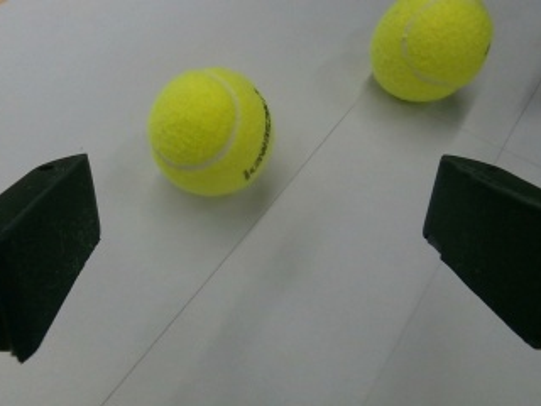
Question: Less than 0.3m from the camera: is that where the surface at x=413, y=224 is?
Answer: Yep

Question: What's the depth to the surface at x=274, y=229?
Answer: 0.206m.

